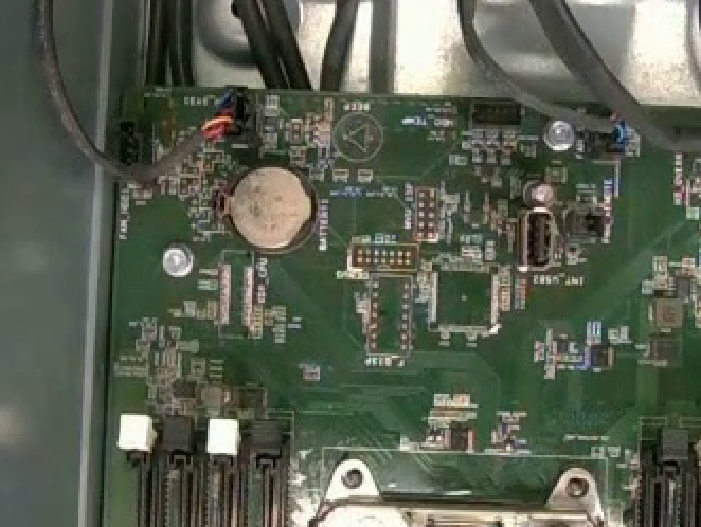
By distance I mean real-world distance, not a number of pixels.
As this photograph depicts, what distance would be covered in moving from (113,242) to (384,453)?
8.7 centimetres

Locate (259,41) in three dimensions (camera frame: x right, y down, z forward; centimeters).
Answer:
(-2.4, -5.9, 22.3)

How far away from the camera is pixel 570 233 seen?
0.204 m

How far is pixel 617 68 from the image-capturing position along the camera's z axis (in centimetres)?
22.0

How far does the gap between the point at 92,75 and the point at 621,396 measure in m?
0.151

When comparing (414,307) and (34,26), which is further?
(414,307)

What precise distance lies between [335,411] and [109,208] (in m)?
0.076

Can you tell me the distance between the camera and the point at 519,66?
0.222 metres

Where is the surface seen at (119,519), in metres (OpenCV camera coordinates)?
(-0.057, 0.063, 0.216)

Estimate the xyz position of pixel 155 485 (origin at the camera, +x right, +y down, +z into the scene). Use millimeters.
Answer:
(-47, 54, 211)

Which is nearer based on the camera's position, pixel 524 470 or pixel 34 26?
pixel 34 26

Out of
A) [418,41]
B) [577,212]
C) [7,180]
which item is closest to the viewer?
[7,180]

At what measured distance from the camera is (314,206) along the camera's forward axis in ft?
0.691

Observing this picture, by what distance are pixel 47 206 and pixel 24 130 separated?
0.064 ft

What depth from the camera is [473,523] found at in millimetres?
203

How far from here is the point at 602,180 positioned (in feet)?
0.679

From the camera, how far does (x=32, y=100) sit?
180 millimetres

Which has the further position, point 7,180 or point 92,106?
point 92,106

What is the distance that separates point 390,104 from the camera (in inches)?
8.34

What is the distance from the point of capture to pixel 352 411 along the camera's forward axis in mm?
212

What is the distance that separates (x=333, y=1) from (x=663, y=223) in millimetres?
107

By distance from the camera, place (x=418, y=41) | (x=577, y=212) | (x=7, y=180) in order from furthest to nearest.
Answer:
(x=418, y=41) → (x=577, y=212) → (x=7, y=180)

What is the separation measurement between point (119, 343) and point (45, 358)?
2.8 centimetres
